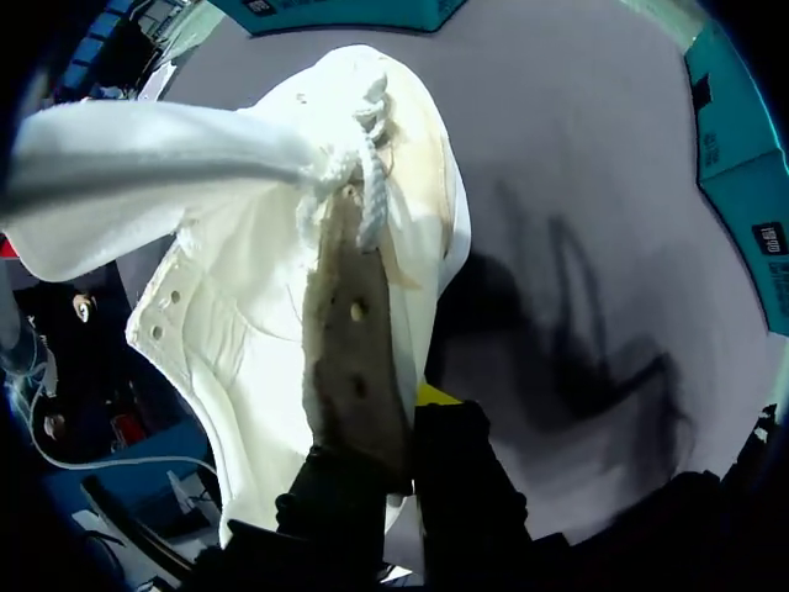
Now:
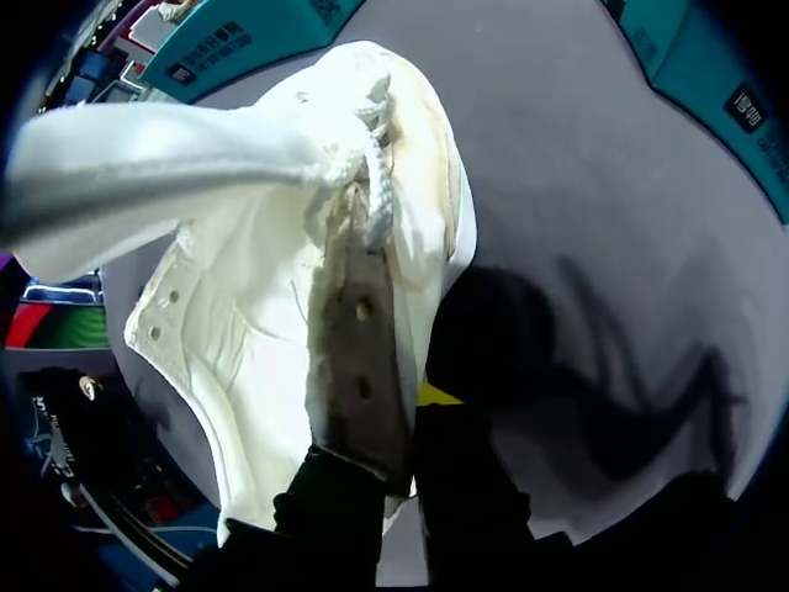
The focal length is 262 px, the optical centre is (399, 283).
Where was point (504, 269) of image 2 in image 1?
[539, 298]
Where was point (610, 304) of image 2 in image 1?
[601, 343]
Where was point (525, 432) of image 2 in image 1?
[518, 415]
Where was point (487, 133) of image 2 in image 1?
[558, 188]
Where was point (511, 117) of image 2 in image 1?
[579, 180]
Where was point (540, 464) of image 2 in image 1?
[521, 442]
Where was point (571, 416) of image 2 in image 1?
[551, 412]
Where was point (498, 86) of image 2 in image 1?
[578, 146]
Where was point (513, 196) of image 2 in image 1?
[561, 247]
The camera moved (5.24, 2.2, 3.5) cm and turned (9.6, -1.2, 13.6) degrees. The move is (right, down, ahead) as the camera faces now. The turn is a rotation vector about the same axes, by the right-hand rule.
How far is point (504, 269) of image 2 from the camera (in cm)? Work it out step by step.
Match in image 1: (539, 298)
Lens distortion: too large to triangulate
Depth by eye ≈ 13.1 cm
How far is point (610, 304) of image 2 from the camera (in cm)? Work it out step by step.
Match in image 1: (601, 343)
Lens distortion: too large to triangulate
Depth by eye ≈ 11.2 cm
